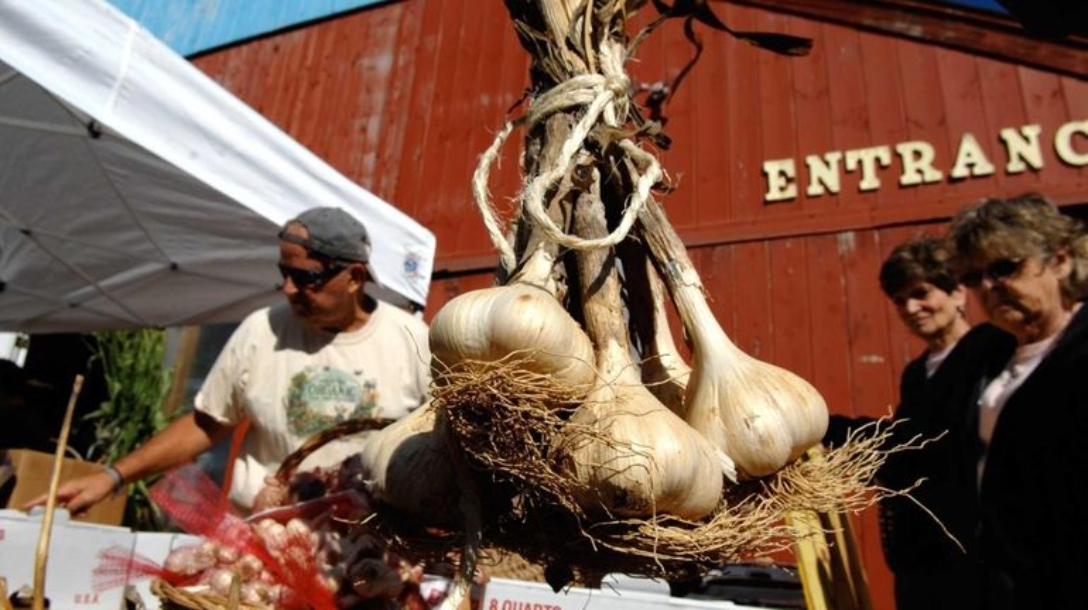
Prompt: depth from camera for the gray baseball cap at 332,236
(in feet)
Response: 4.7 feet.

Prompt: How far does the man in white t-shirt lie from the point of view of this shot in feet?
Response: 4.6 feet.

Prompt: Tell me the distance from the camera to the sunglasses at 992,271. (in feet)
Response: 4.3 feet.

